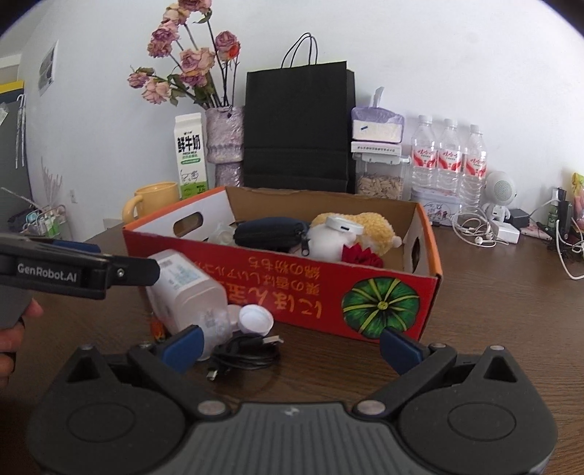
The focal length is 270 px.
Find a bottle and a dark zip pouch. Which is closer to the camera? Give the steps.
Bottle: at (422, 139), depth ≈ 51.5 cm
Dark zip pouch: at (278, 235), depth ≈ 24.9 cm
Compare the depths: 24.9 < 51.5
Closer to the camera: dark zip pouch
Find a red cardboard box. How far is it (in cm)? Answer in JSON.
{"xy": [351, 300], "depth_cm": 19.9}
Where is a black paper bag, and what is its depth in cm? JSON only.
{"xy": [296, 122], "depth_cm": 53.6}
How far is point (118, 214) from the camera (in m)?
1.077
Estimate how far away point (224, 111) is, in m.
0.565
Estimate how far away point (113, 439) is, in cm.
3.7
